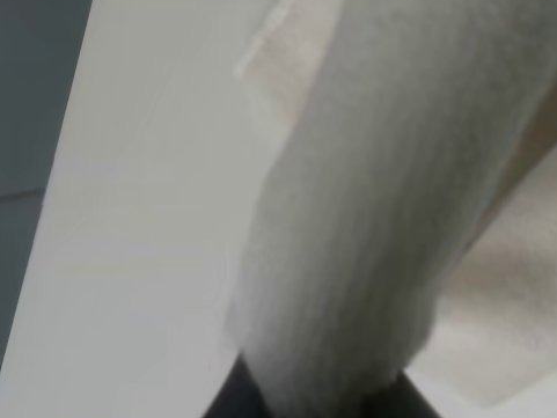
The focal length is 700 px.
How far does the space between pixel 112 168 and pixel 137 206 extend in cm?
2.3

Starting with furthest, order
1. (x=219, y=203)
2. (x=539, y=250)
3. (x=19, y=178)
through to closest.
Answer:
1. (x=19, y=178)
2. (x=219, y=203)
3. (x=539, y=250)

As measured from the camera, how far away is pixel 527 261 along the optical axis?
21.6 cm

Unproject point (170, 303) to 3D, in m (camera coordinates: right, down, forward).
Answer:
(-0.050, 0.044, 0.329)

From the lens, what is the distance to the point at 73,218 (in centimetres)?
35.9

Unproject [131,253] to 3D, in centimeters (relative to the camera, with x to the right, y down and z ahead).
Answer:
(-7.0, 2.1, 33.9)

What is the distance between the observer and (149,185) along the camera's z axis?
1.058ft

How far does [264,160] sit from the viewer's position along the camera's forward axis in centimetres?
27.8

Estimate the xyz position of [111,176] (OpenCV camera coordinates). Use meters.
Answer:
(-0.080, -0.016, 0.337)

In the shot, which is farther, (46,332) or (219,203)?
(46,332)

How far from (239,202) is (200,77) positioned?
0.055m

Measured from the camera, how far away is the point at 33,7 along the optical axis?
16.72 inches

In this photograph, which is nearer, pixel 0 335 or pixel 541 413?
pixel 541 413

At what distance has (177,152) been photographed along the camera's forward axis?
308 millimetres

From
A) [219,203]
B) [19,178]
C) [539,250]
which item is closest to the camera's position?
[539,250]

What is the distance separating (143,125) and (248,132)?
6.2 centimetres

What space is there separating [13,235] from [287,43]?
1.080ft

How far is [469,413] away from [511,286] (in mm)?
56

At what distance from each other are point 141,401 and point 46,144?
0.700ft

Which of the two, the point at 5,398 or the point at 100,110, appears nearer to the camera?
the point at 100,110

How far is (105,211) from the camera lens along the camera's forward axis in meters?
0.344

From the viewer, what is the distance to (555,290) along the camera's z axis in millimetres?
217

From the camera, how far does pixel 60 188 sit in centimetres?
36.1
